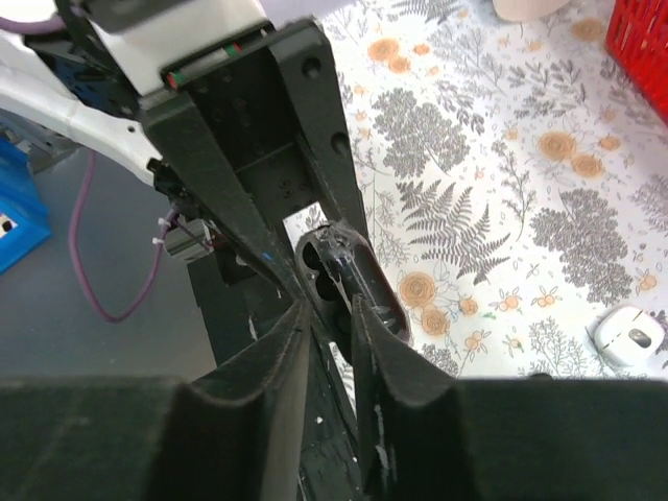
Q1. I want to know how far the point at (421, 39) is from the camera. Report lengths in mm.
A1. I'd say 582 mm.

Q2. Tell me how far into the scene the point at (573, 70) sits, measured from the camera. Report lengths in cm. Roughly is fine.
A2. 51 cm.

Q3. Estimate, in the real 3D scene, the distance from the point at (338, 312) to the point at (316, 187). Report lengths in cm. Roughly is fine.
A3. It comes to 6 cm.

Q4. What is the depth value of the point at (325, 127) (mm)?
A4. It's roughly 169 mm from the lens.

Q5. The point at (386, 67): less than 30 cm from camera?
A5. No.

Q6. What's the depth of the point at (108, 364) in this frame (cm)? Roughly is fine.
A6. That's 51 cm.

